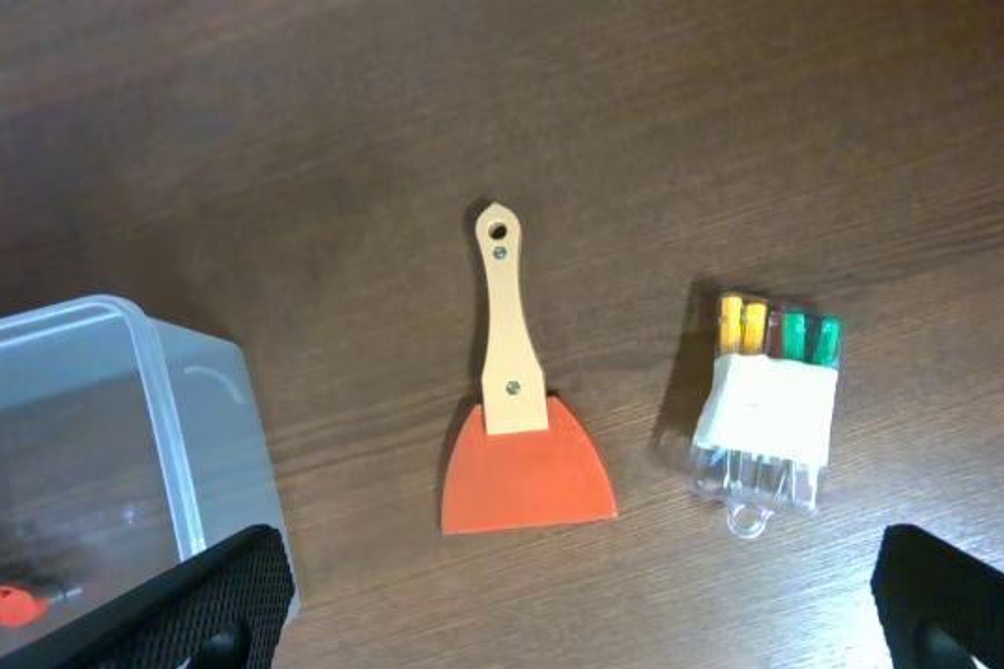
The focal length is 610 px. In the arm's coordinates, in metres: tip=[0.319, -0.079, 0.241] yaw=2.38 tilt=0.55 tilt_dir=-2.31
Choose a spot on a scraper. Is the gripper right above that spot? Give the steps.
Scraper: at (524, 421)
Spot straight below the gripper: (580, 453)
Gap right in the picture ≈ -0.031 m
Gap up in the picture ≈ 0.018 m
Picture right, in the arm's axes = (cos(yaw), sin(yaw)) = (cos(2.38), sin(2.38)) = (-0.724, 0.690)
Picture up, in the arm's axes = (-sin(yaw), cos(yaw)) = (-0.690, -0.724)
Move = gap right · picture right + gap up · picture up = -0.031 · (-0.724, 0.690) + 0.018 · (-0.690, -0.724) = (0.010, -0.034) m
Goal = tip + move = (0.319, -0.079) + (0.010, -0.034) = (0.329, -0.113) m
Distance to move = √(0.010² + (-0.034)²) = 0.035 m
Lined up (within 0.02 m)? 0.035 ≥ 0.02, so no
